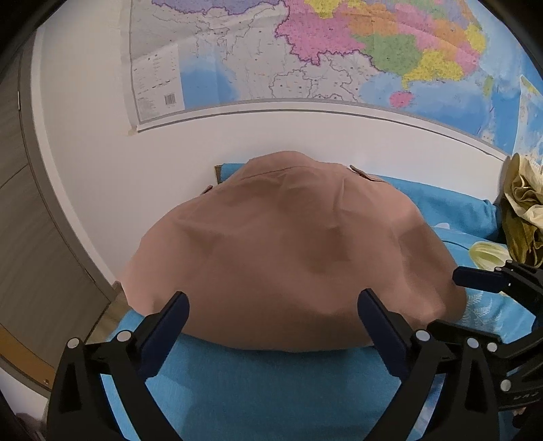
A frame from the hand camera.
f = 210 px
Can you tell how far point (401, 112) is from the camera? -> Around 22.2 centimeters.
Could you estimate how far point (253, 89) is from the camera? -> Around 26.1 centimeters.
In the actual world, point (253, 89) is how far from point (257, 61)? -> Around 4.7 centimeters.
What distance is point (257, 61) from the camera at? -> Around 23.0 centimeters.
Can you tell how much farther the camera is from point (131, 136) than from point (233, 262)? -> Around 19.3 centimeters.
